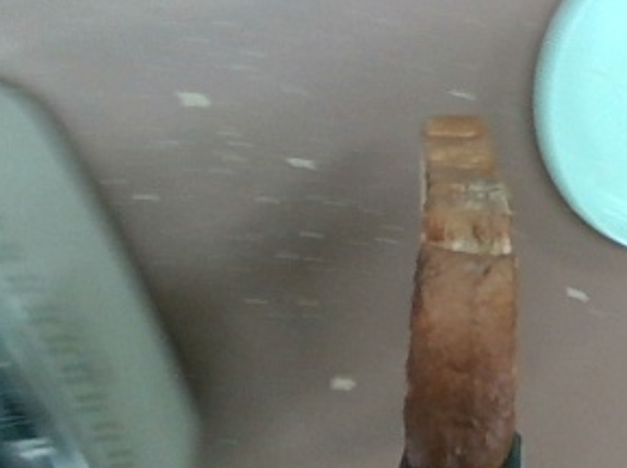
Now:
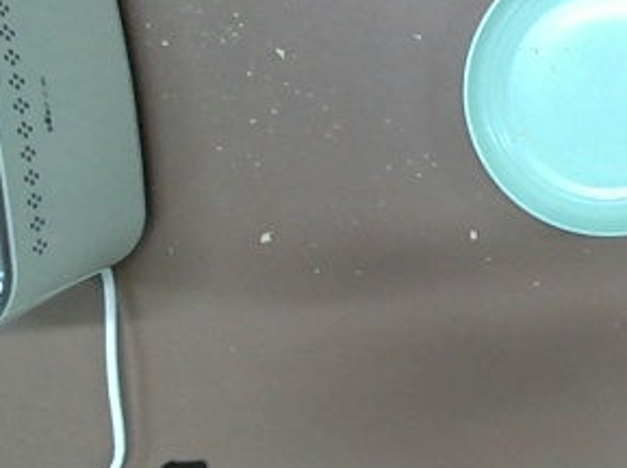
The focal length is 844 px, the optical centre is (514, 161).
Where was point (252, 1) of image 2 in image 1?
[246, 109]
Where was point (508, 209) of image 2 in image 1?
[607, 252]
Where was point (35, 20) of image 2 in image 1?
[31, 245]
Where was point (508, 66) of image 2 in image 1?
[574, 98]
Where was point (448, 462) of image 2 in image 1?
out of view
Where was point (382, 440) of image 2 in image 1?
out of view
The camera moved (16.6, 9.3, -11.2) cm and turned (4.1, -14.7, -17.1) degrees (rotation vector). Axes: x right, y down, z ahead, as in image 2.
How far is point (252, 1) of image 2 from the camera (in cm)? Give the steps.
Match in image 1: (246, 109)
Lens distortion: small
Corrected for the turn = (246, 109) rotated by (-4.1, 14.7, 17.1) degrees = (485, 128)
Parallax in x = 485 - 252 = 233 px
Pixels from centre = 485 - 514 = -29 px
Depth = (focal length * move right - pixels from centre * move ahead) / parallax = (844 * 16.6 - (-29) * (-11.2)) / 233 = (14010.4 - 324.8) / 233 = 13685.6 / 233 = 58.7 cm
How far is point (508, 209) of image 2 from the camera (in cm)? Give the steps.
Match in image 1: (607, 252)
Lens distortion: small
Corrected for the turn = (607, 252) rotated by (-4.1, 14.7, 17.1) degrees = (793, 379)
Parallax in x = 793 - 508 = 285 px
Pixels from centre = 793 - 514 = 279 px
Depth = (focal length * move right - pixels from centre * move ahead) / parallax = (844 * 16.6 - 279 * (-11.2)) / 285 = (14010.4 - (-3124.8)) / 285 = 17135.2 / 285 = 60.1 cm
